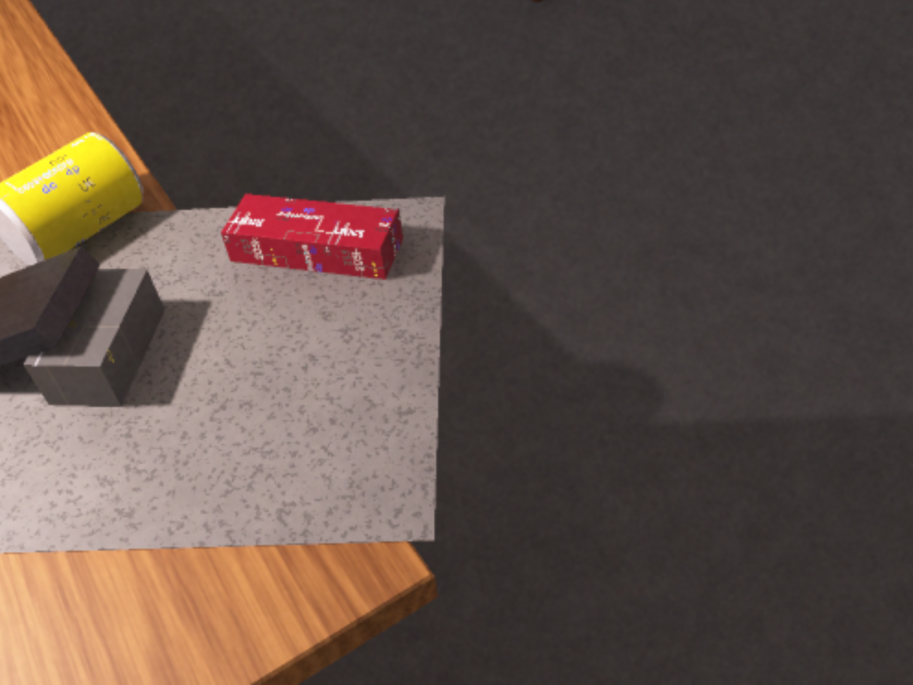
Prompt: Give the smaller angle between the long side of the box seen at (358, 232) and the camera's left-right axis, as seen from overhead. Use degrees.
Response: roughly 14°

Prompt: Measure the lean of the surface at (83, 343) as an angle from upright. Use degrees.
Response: roughly 90°

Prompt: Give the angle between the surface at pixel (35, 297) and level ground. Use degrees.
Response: roughly 22°

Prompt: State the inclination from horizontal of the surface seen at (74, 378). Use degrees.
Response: roughly 90°

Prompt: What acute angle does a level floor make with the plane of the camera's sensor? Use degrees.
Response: roughly 43°

